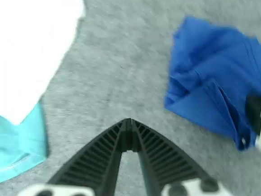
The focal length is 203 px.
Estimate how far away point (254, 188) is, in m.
0.287
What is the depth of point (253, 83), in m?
0.273
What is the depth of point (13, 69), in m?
0.263
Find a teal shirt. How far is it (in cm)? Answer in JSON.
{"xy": [18, 143], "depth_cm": 27.0}
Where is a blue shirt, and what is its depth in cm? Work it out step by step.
Pixel: (216, 85)
Endpoints: (202, 126), (246, 36)
Size in the image = √((246 − 202)² + (126 − 36)²) = 100 px
Physical size ≈ 13.6 cm
Distance = focal length × physical size ÷ size in the image = 203 × 13.6 ÷ 100 = 27.6 cm
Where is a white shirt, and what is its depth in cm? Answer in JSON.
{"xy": [31, 40], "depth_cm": 27.3}
